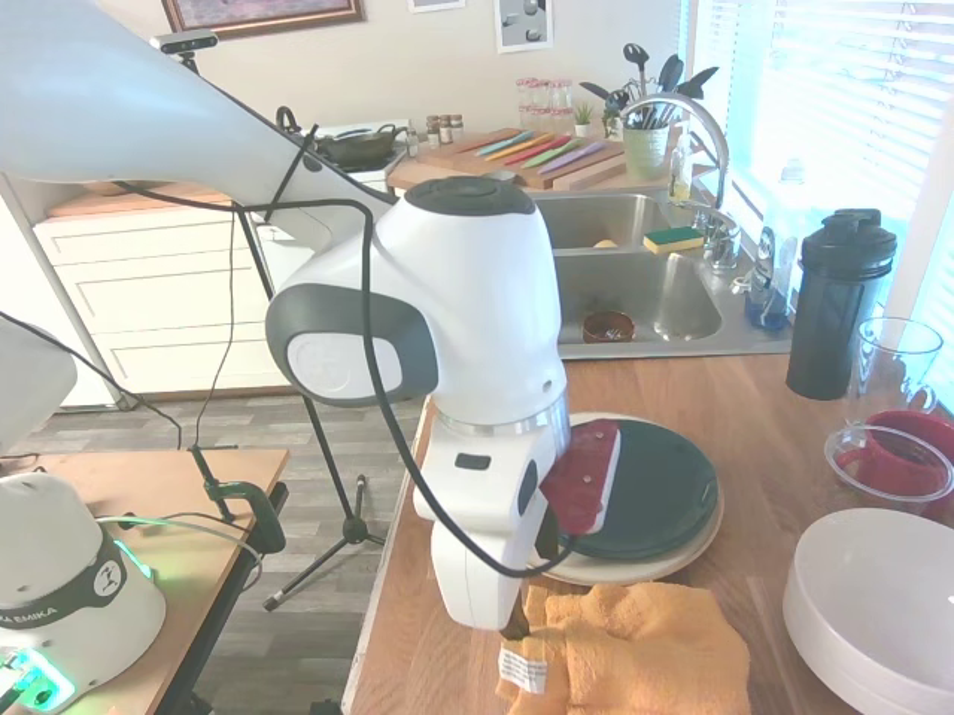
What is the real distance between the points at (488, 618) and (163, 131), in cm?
35.5
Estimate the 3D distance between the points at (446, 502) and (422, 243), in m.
0.145
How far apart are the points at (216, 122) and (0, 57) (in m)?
0.113
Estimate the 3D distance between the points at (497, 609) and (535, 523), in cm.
8.1
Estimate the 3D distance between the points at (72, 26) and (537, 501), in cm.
38.8
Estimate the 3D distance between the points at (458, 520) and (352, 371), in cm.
10.3
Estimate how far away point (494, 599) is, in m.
0.336
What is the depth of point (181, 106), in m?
0.352
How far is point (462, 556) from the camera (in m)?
0.334
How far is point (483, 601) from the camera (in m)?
0.339
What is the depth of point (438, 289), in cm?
30.6
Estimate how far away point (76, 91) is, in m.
0.302
